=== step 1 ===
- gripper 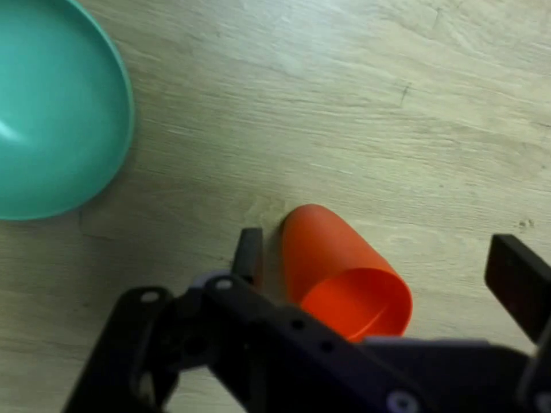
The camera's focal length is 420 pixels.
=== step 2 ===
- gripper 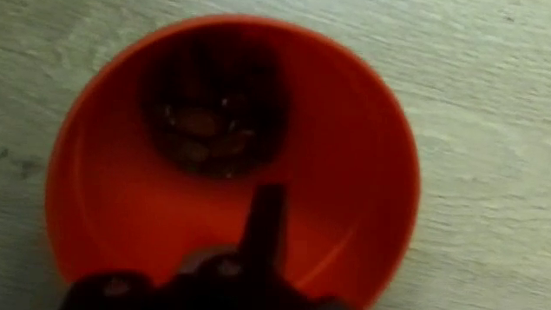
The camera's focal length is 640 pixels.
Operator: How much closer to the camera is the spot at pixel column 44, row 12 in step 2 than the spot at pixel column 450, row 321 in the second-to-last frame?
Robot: 0.220m
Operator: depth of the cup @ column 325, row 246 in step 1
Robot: 0.300m
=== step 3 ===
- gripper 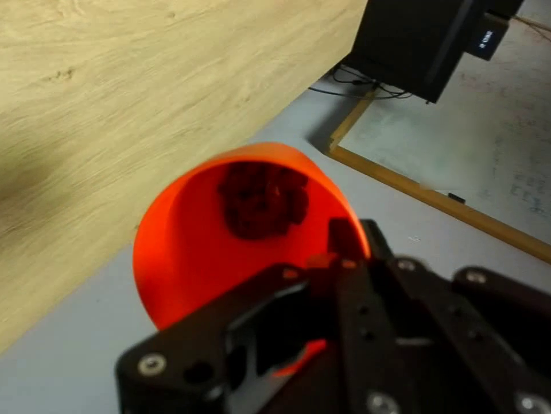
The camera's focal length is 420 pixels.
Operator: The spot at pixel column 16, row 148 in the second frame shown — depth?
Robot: 0.267m
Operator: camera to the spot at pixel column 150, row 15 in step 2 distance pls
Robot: 0.261m
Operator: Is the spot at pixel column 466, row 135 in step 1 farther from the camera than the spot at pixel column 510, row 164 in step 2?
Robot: yep
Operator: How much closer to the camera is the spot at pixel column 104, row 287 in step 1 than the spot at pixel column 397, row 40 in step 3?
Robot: 0.790m
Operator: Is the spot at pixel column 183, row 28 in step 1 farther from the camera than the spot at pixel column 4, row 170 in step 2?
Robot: yep
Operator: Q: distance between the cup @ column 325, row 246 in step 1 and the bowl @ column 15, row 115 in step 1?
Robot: 0.246m
